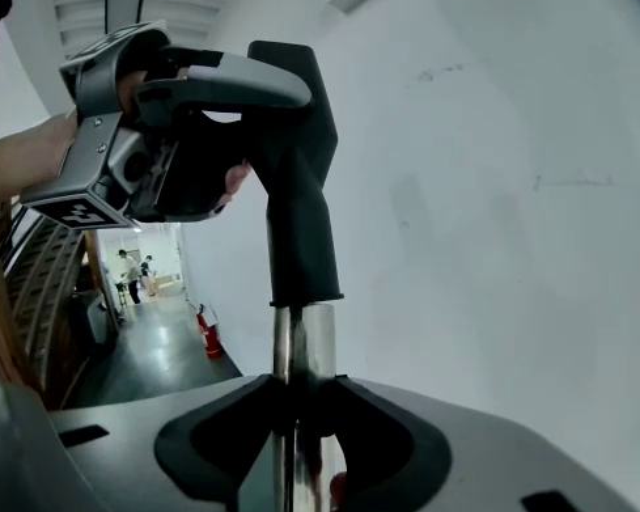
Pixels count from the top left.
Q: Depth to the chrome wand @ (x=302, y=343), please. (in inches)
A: ~3.7 in
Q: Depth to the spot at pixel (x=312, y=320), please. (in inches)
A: ~3.9 in
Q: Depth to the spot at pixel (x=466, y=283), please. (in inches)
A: ~8.2 in
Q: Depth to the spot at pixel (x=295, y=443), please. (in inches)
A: ~3.2 in
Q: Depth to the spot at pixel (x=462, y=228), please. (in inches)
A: ~8.1 in
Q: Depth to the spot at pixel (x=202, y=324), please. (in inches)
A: ~50.5 in
